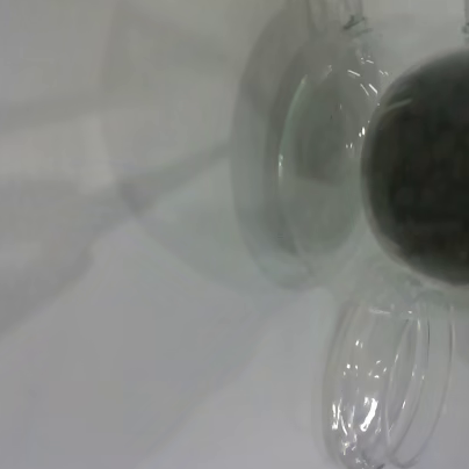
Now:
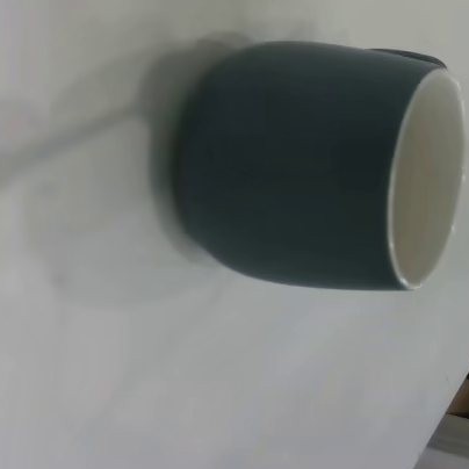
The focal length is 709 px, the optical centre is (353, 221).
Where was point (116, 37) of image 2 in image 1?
out of view
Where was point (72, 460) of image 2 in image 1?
[423, 446]
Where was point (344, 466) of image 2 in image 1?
out of view
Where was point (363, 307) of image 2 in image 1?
out of view
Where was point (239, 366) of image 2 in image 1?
out of view
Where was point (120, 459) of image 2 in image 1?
[432, 465]
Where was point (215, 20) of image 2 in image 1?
out of view
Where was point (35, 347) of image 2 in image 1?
[432, 364]
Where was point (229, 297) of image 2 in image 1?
out of view
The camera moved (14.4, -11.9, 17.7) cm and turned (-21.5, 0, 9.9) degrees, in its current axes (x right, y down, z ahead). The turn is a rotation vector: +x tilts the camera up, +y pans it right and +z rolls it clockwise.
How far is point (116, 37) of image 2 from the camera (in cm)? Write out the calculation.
In image 1: out of view, so can't triangulate
Depth ≈ 23.5 cm
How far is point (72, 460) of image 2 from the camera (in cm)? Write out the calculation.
In image 1: (423, 446)
Lens distortion: small
With the camera's turn undone = (423, 446) rotated by (21.5, 0, -9.9) degrees = (434, 159)
Parallax in x = 434 − 72 = 362 px
Pixels from centre = 434 − 353 = 81 px
Depth = (focal length × move right − pixels from centre × move ahead) ÷ parallax = (709 × 14.4 − 81 × 17.7) ÷ 362 = (10209.6 − 1433.7) ÷ 362 = 8775.9 ÷ 362 = 24.2 cm
